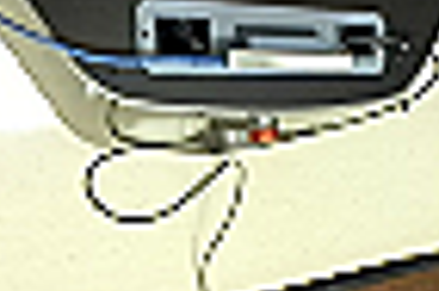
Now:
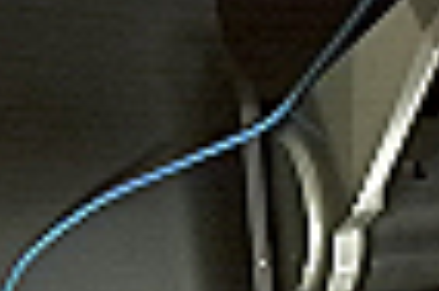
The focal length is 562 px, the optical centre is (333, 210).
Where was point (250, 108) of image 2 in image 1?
out of view
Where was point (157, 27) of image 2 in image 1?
out of view
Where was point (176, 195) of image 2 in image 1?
out of view
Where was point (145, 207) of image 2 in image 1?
out of view
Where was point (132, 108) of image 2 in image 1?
out of view
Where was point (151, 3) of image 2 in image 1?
out of view
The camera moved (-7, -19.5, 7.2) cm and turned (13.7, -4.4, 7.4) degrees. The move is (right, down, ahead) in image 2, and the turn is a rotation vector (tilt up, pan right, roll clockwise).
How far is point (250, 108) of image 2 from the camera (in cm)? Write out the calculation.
Same point in image 1: out of view, so can't triangulate
Depth by eye ≈ 31.3 cm
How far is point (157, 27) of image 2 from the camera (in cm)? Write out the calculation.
Same point in image 1: out of view, so can't triangulate
Depth by eye ≈ 33.4 cm
